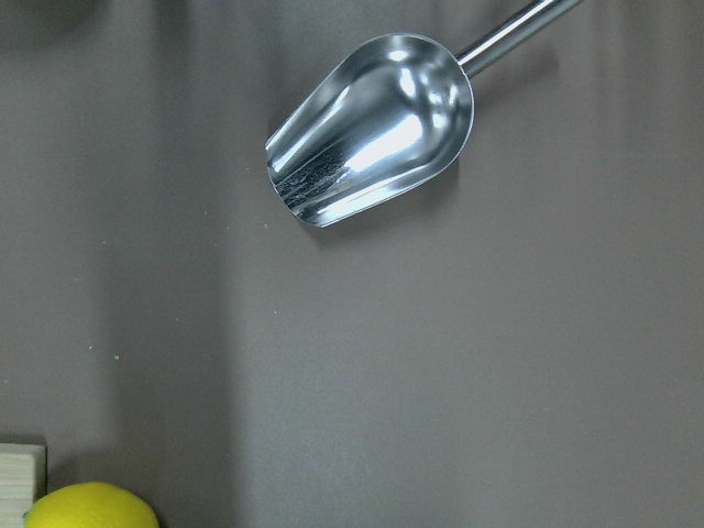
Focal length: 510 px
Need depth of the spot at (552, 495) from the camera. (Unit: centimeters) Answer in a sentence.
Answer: That's 38.3 cm.
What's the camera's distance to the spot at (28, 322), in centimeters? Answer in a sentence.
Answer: I'd say 35.8 cm.
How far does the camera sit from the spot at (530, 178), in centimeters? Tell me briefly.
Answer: About 37.2 cm.
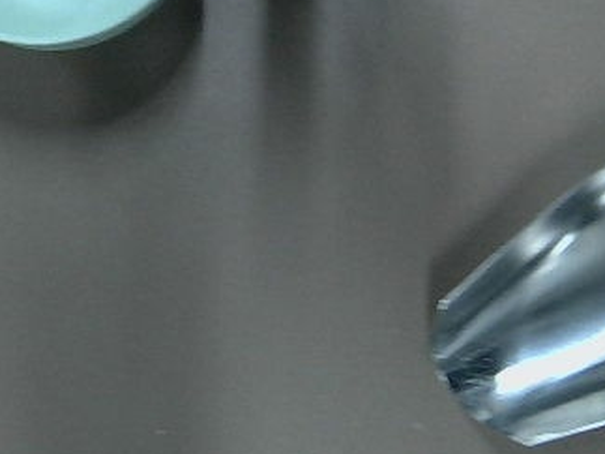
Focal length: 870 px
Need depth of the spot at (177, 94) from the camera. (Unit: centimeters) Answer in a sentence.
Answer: That's 39.7 cm.
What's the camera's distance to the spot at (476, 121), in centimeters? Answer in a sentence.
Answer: I'd say 40.2 cm.
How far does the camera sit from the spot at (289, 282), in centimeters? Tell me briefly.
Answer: About 39.1 cm.
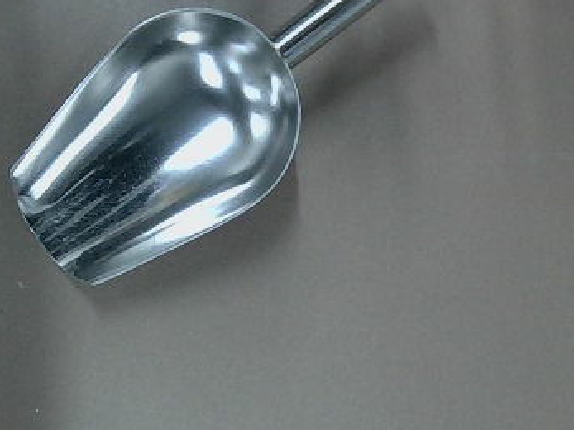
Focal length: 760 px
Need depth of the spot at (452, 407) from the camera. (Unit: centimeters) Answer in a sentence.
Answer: That's 38.6 cm.
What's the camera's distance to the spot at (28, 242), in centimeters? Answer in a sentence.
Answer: I'd say 36.7 cm.
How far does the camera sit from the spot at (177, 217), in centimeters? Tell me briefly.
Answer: About 35.6 cm.
